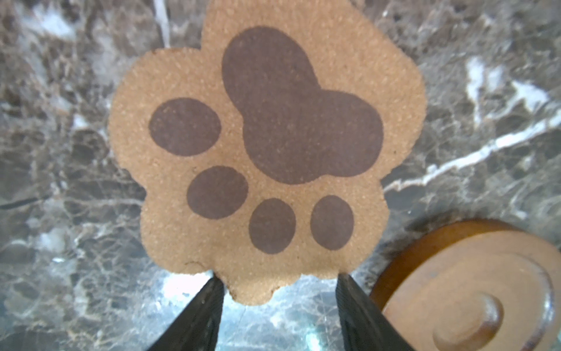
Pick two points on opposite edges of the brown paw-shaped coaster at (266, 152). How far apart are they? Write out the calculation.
Actual size ≈ 10.4 cm
Edge pixels: (119, 86), (379, 182)
Apparent size = √((379 - 119)² + (182 - 86)²) = 277 px
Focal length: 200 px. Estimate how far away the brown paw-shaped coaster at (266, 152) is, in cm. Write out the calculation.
Depth = focal length × actual size / apparent size = 200 × 10.4 / 277 = 7.5 cm
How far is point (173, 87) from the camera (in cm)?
6.8
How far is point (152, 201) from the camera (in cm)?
7.7
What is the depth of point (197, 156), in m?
0.07
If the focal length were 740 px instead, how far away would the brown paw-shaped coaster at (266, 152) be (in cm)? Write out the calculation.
Depth = focal length × actual size / apparent size = 740 × 10.4 / 277 = 27.8 cm
